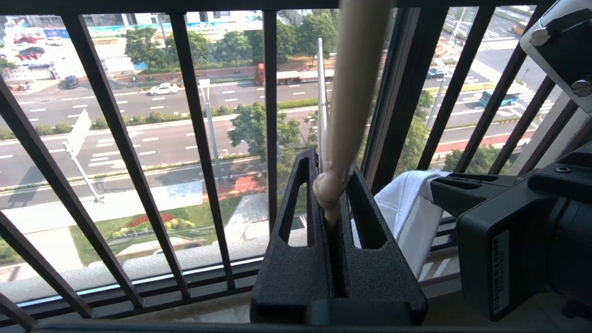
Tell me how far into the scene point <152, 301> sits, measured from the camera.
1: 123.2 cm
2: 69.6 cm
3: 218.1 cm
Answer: 2: 69.6 cm
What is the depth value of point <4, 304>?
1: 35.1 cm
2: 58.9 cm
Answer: 2: 58.9 cm
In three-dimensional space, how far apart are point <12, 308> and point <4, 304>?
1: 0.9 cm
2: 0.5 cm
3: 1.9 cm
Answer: 3: 1.9 cm
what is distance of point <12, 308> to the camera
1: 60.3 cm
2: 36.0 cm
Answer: 1: 60.3 cm
